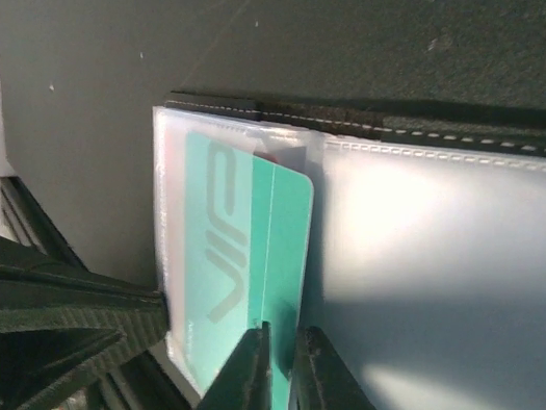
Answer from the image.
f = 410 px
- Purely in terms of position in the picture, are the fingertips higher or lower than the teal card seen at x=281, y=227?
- lower
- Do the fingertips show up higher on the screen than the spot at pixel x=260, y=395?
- yes
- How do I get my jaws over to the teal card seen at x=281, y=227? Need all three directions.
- left by 0.1 cm, up by 2.6 cm, forward by 1.2 cm
